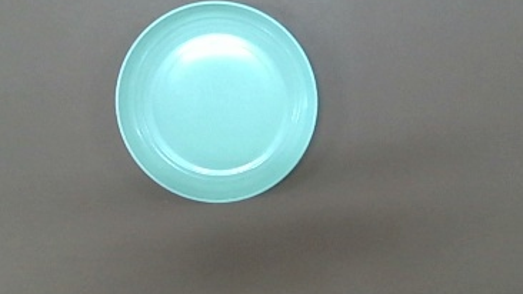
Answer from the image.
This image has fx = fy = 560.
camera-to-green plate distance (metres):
0.55
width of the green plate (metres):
0.20
